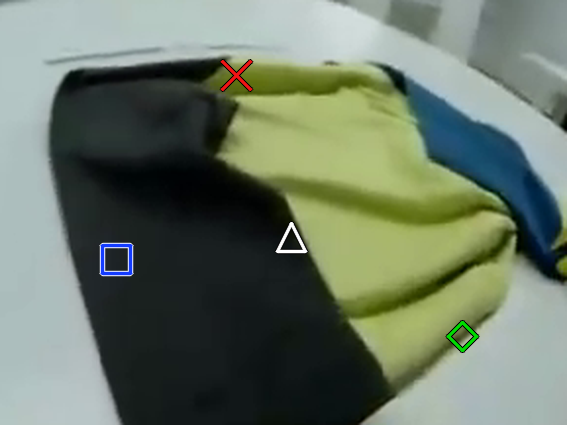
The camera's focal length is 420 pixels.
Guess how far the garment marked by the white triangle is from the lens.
Approximately 19.2 cm.
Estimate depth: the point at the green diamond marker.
Approximately 17.9 cm.
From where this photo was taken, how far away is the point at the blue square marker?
Approximately 17.0 cm.
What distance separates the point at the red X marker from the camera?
Approximately 34.0 cm.
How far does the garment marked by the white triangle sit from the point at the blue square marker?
Approximately 7.9 cm.
